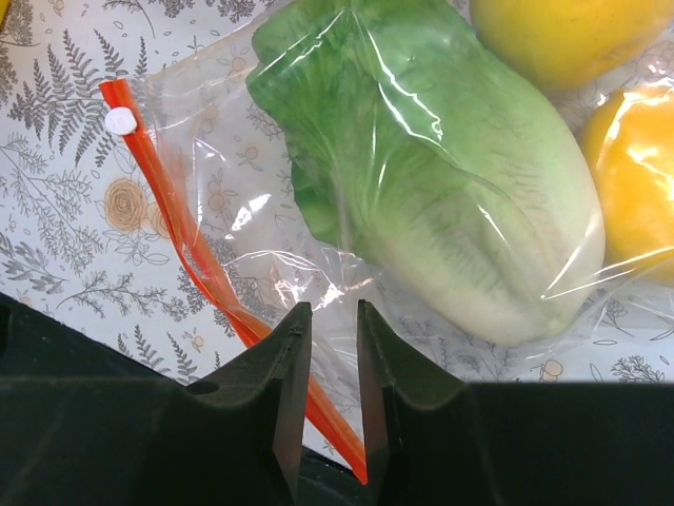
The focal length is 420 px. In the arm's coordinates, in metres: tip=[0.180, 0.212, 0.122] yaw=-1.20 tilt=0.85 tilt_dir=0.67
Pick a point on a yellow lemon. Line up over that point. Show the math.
Yellow lemon: at (560, 42)
Spot straight below the gripper: (392, 276)
Error right in the image ~ 0.077 m
Error up in the image ~ 0.100 m
Image right, in the arm's axes = (cos(yaw), sin(yaw)) = (cos(-1.20), sin(-1.20)) = (0.362, -0.932)
Image up, in the arm's axes = (-sin(yaw), cos(yaw)) = (0.932, 0.362)
Move = error right * image right + error up * image up = 0.077 * (0.362, -0.932) + 0.100 * (0.932, 0.362) = (0.121, -0.036) m
New position = tip + move = (0.180, 0.212) + (0.121, -0.036) = (0.301, 0.176) m
Length of the move = sqrt(0.121**2 + (-0.036)**2) = 0.126 m
Lined up already (within 0.02 m)? 0.126 >= 0.02, so no
